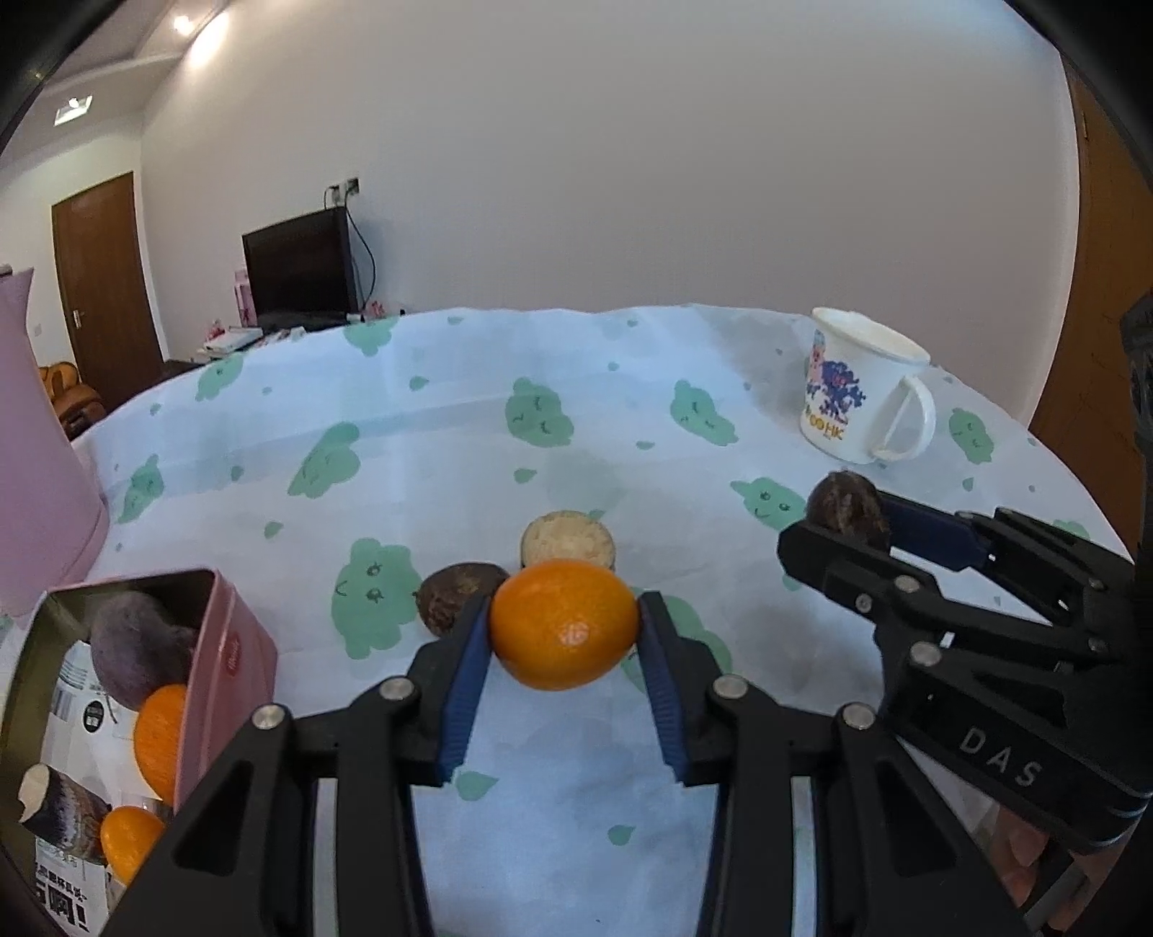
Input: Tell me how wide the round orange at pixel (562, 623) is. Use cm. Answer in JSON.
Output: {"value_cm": 3.8}
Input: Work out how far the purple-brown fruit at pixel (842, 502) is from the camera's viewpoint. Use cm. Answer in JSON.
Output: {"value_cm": 11.7}
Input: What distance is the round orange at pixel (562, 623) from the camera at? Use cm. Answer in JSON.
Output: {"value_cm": 10.1}
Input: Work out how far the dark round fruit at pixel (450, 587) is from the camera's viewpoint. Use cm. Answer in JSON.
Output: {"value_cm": 16.1}
